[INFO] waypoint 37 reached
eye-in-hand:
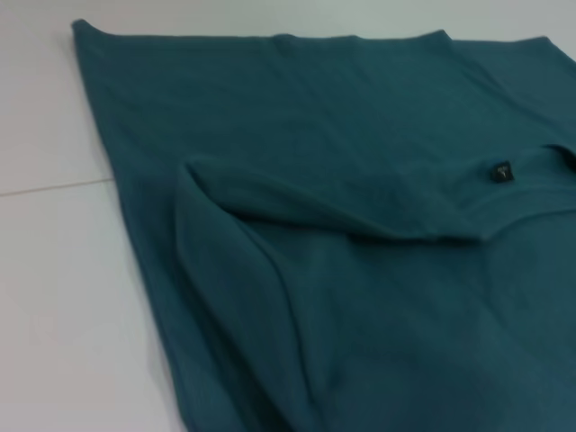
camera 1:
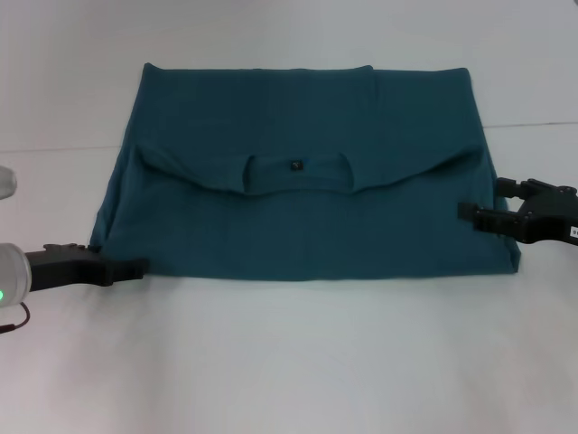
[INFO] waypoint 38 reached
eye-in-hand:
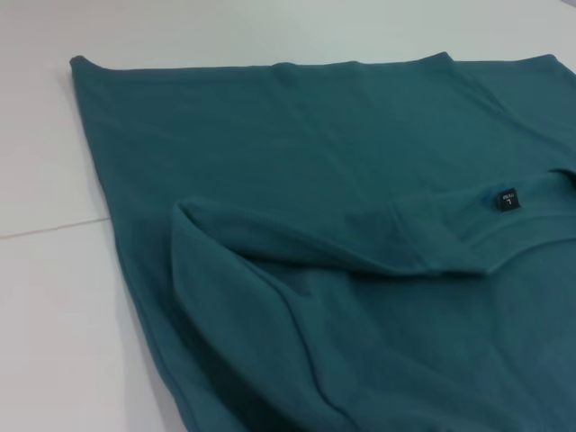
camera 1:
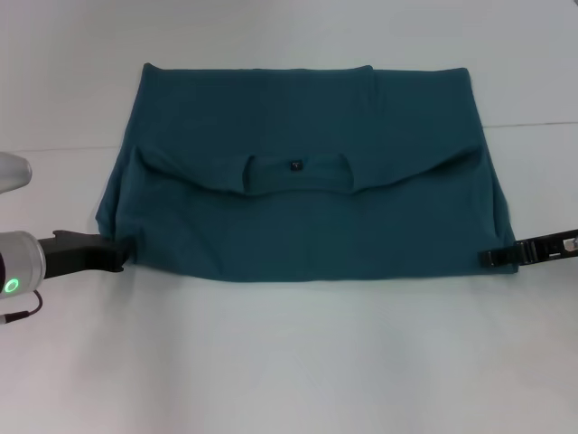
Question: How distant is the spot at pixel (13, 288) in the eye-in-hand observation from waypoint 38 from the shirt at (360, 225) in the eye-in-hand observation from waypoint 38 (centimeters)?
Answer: 20.3

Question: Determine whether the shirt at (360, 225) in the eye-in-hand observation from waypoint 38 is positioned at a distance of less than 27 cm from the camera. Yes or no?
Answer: No.

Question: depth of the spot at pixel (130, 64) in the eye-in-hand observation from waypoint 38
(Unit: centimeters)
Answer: 49.1

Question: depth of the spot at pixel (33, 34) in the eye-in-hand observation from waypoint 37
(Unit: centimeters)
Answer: 45.1

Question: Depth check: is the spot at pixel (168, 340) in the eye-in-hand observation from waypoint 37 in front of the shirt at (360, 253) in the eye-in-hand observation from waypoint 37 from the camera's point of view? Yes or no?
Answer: Yes.

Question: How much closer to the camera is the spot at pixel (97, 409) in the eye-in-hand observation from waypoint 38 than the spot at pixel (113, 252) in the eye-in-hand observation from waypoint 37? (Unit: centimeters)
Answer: 5.3

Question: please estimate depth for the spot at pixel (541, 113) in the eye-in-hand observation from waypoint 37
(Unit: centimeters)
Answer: 51.0

